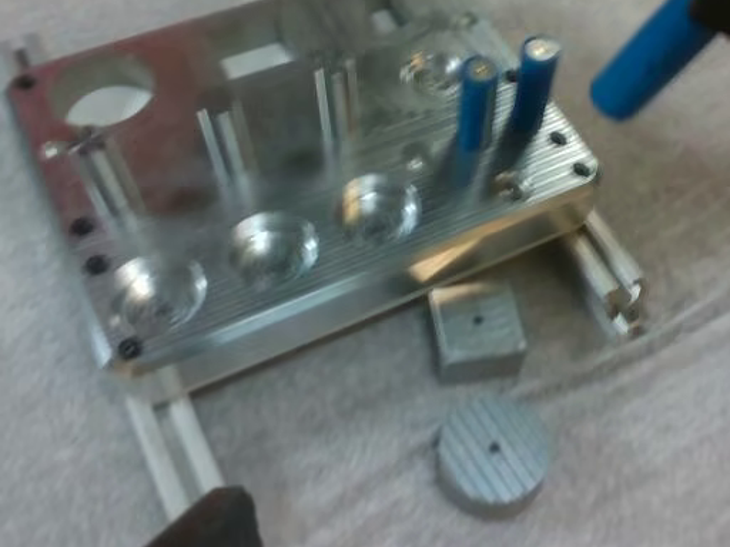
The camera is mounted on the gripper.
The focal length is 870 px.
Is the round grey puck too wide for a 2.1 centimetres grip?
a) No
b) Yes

b)

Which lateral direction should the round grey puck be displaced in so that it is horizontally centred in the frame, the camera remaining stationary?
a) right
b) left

b)

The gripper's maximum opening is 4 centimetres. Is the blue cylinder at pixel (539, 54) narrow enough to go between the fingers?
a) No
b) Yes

b)

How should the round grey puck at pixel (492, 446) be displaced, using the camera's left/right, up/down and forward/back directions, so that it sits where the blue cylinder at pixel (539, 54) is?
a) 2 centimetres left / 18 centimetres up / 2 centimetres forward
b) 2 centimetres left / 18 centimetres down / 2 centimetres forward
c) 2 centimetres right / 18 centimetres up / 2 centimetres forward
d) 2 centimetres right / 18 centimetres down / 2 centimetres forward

c)

